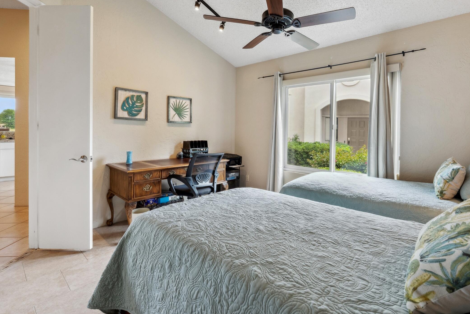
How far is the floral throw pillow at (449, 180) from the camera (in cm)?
200.7
